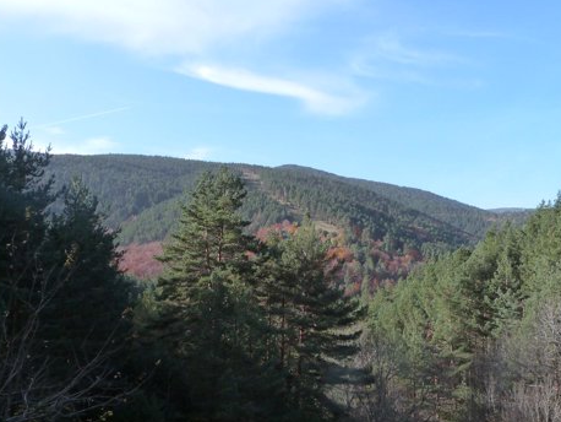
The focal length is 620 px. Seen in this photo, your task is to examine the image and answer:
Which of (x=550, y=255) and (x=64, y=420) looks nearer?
(x=64, y=420)

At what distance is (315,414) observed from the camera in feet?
100

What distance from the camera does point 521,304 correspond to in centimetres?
4063

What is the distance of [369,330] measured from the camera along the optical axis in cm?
4695

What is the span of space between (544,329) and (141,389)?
18.4 metres

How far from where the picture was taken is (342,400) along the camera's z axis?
3695 centimetres

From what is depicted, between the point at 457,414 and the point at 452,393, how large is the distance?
2465mm

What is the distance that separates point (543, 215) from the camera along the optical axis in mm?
56772

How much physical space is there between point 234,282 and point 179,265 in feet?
11.4

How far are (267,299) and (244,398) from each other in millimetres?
7112

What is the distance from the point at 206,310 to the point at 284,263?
6.91 meters

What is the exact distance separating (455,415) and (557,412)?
16.9m

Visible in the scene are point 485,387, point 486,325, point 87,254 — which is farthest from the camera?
point 486,325

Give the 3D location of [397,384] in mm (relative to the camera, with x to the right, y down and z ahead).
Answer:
(7412, 10994, 39141)

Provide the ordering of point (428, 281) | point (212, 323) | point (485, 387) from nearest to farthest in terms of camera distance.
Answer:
point (212, 323)
point (485, 387)
point (428, 281)

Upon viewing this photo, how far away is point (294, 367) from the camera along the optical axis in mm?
32630

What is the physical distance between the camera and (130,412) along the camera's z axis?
20107 millimetres

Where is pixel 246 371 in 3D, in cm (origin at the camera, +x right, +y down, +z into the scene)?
(-148, 703, 2727)

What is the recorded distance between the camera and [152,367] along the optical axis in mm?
23684

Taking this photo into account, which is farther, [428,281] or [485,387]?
[428,281]

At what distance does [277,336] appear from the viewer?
105ft

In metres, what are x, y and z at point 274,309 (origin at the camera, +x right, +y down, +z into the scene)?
(-0.29, 5.20, 32.68)

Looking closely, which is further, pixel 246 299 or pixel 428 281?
pixel 428 281
